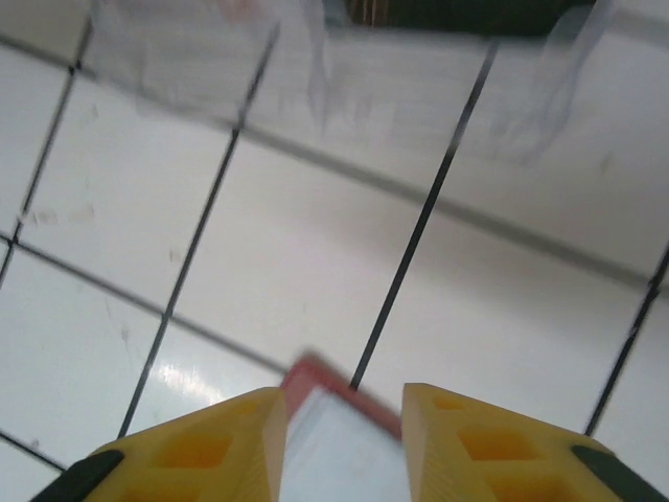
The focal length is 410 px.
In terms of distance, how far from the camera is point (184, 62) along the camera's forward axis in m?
0.21

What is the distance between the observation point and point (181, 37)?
20.7cm

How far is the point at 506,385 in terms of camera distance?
0.18 meters

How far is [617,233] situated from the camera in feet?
0.57

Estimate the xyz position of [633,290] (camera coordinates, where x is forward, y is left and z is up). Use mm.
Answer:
(173, -127, -15)

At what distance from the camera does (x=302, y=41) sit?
196 millimetres

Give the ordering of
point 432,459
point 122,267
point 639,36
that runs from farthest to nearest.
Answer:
point 122,267 > point 639,36 > point 432,459

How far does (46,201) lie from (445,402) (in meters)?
0.23

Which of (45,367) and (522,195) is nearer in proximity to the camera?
(522,195)

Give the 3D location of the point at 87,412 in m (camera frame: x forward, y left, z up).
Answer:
(0.215, 0.130, -0.083)

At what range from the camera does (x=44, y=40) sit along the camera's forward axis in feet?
0.72

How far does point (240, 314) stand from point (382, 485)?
10.1 centimetres

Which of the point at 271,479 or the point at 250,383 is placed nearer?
the point at 271,479

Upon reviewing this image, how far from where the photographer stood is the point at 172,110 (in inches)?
8.19

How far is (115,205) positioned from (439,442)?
205 millimetres

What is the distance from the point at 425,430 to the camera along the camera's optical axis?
7.1 cm

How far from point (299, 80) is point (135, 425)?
192 mm
